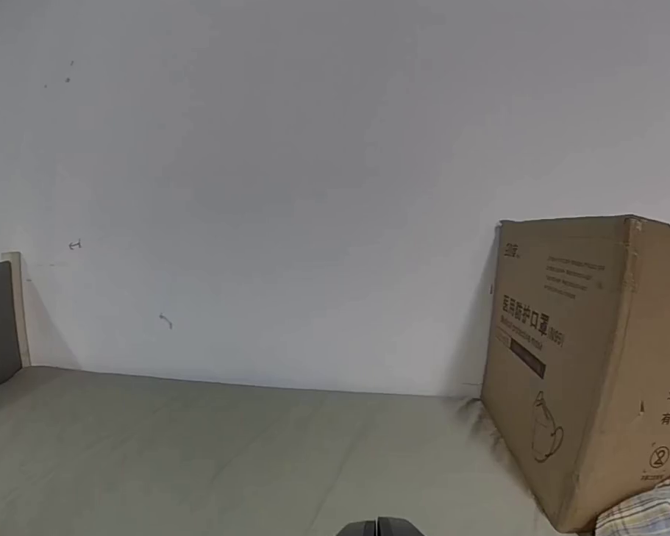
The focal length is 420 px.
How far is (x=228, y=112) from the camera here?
1.108 meters

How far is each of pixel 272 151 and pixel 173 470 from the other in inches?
31.89

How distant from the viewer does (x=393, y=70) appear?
1059mm

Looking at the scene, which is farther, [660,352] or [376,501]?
[376,501]

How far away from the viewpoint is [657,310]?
0.454m

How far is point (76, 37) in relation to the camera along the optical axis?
44.35 inches

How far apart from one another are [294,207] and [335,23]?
0.537 metres

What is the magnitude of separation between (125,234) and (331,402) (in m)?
0.774

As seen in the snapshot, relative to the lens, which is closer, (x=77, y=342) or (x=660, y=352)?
(x=660, y=352)

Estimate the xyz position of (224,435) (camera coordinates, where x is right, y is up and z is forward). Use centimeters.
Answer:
(-24.2, -34.6, 82.1)

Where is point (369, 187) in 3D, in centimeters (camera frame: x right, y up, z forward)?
(8.7, 21.2, 109.1)

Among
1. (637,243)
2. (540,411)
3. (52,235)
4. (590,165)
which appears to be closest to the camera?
(637,243)

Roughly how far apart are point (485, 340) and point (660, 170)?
0.770 m

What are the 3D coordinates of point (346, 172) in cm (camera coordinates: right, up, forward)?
(2.6, 25.3, 109.3)

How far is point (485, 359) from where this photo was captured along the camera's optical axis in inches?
43.32

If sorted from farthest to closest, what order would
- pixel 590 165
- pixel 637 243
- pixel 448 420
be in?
pixel 590 165 > pixel 448 420 > pixel 637 243

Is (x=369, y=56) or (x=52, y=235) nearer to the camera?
(x=369, y=56)

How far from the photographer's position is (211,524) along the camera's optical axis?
52.8 cm

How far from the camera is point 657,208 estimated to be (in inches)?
39.62

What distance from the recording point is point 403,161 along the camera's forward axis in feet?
3.534

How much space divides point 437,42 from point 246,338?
38.43 inches

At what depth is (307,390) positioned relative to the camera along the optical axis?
1.099 m

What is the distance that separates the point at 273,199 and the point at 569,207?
812mm
